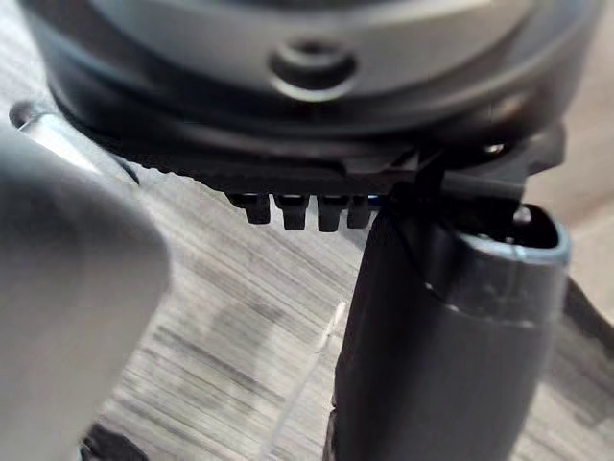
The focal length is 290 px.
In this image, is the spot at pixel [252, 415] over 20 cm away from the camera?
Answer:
yes
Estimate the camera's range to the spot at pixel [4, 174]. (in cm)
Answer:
12.2 cm
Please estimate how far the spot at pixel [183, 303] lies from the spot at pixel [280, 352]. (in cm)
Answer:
19.8 cm
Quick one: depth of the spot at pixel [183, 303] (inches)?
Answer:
19.7 in
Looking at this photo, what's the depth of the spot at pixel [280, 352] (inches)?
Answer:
21.3 in
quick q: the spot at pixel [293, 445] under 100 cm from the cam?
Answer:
yes
